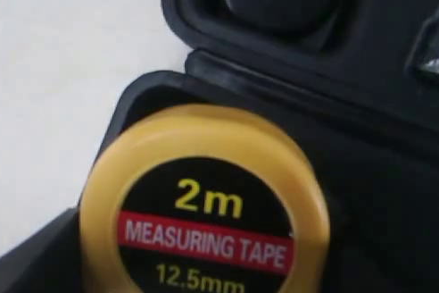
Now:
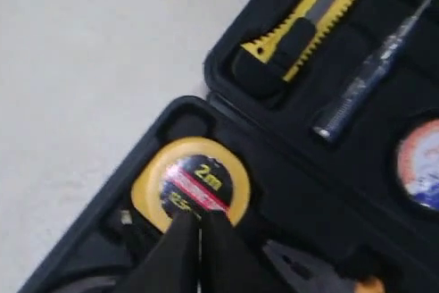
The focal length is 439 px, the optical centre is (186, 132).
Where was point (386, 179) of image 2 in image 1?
out of view
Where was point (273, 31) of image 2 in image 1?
out of view
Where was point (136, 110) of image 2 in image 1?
[85, 123]
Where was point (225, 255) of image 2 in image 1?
on the gripper
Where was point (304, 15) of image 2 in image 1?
out of view
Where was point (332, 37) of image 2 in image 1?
out of view
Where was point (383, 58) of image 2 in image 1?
out of view
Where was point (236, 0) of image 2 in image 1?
out of view
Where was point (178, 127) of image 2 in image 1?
hidden
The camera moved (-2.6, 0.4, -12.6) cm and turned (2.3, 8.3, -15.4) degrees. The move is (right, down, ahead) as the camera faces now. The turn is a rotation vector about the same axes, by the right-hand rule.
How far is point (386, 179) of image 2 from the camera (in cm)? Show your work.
In image 1: out of view, so can't triangulate
Depth ≈ 25.3 cm
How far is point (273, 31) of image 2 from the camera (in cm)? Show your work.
In image 1: out of view, so can't triangulate
Depth ≈ 26.8 cm
